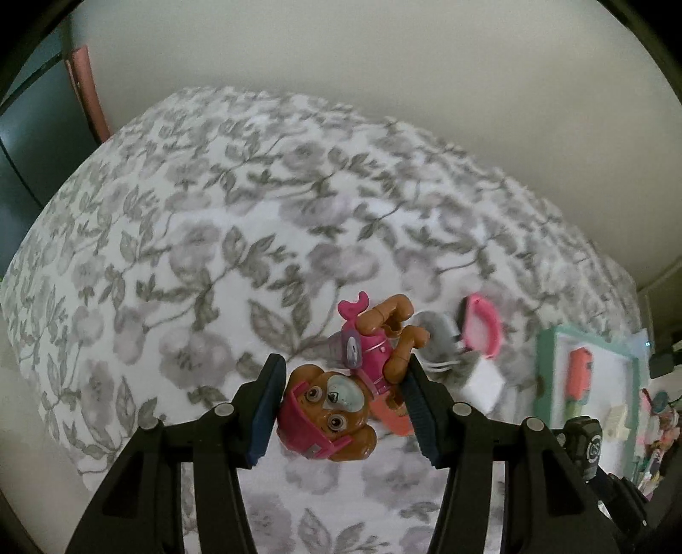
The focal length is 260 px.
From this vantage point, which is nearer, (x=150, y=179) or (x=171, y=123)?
(x=150, y=179)

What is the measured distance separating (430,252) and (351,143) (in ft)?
0.673

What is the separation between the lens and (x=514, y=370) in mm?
219

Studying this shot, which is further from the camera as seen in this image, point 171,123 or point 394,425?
point 171,123

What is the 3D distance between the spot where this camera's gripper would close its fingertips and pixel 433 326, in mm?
122

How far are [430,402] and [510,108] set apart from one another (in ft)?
1.611

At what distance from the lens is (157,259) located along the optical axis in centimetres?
23.1

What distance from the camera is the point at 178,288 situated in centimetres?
22.1

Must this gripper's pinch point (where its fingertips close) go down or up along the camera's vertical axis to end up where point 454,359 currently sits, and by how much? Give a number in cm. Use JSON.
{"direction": "down", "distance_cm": 2.2}

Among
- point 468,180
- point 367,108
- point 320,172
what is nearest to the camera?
point 320,172

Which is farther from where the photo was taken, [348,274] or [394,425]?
[348,274]

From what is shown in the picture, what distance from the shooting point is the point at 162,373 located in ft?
0.611

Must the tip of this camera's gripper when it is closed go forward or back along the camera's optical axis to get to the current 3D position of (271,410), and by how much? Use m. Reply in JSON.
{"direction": "back", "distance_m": 0.044}

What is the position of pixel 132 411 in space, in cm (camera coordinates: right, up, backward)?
(-19.0, -10.9, -16.5)

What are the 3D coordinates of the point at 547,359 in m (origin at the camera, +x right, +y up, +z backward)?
(0.219, -0.071, -0.206)

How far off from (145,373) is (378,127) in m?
0.460

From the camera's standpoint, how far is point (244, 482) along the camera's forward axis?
0.158m

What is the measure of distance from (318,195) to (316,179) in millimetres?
29

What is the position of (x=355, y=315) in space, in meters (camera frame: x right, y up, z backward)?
(0.007, -0.010, -0.111)

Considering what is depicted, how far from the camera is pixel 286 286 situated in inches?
9.22

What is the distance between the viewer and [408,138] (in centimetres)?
36.3

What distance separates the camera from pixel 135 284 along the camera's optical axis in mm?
217

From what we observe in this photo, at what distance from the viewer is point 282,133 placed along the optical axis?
341mm

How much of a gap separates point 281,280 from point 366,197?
12.8 centimetres

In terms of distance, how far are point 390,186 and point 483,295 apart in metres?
0.172

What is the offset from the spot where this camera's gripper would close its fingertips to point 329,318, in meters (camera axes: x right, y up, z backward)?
(-0.009, 0.013, -0.096)

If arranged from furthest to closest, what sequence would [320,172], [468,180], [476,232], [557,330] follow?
1. [468,180]
2. [320,172]
3. [476,232]
4. [557,330]
